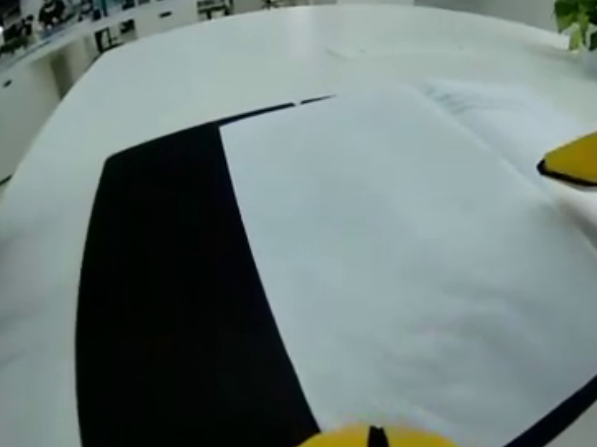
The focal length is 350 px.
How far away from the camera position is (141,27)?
5.760ft

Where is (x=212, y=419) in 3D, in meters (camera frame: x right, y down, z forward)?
(-0.038, 0.076, 0.121)

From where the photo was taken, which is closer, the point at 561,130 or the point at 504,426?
the point at 504,426

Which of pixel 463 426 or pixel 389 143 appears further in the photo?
pixel 389 143

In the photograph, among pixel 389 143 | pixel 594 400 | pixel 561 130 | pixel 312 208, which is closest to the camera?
pixel 594 400

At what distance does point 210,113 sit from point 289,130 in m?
0.098

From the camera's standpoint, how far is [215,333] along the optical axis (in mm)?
150

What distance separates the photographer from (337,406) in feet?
0.389

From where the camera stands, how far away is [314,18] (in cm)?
69.3

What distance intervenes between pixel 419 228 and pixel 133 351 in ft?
0.531

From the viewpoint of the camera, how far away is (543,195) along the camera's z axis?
191 millimetres

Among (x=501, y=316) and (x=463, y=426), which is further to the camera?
(x=501, y=316)

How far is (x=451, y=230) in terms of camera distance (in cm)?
17.8

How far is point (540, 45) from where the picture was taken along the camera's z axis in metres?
0.699

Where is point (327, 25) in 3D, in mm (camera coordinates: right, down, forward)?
(37, -407, 626)

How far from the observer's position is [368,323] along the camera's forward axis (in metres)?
0.144

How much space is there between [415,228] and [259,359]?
0.352ft

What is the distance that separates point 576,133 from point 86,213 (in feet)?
1.505

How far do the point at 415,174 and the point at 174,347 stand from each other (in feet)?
0.578

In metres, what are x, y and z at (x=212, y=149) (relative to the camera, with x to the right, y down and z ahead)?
(-0.070, -0.059, 0.267)

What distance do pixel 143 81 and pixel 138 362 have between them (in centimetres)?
44.8

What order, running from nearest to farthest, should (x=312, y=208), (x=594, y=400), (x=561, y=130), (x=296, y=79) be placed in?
(x=594, y=400) → (x=312, y=208) → (x=561, y=130) → (x=296, y=79)

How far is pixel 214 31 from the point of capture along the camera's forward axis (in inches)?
26.49
